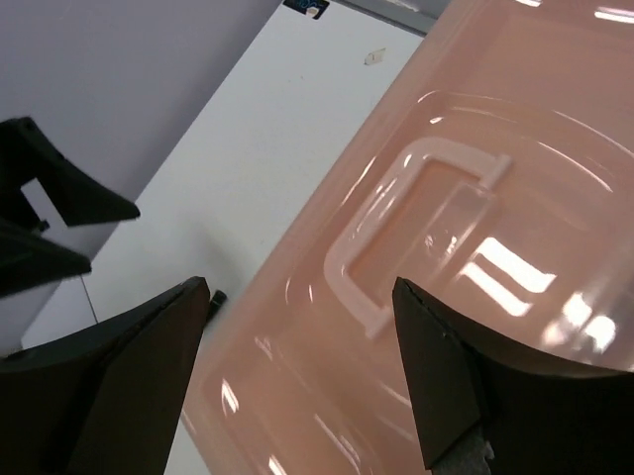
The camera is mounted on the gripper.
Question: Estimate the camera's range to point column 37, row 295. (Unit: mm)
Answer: around 816 mm

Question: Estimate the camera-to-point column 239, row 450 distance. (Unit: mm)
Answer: around 244 mm

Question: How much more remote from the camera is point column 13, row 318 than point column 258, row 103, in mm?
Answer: around 177 mm

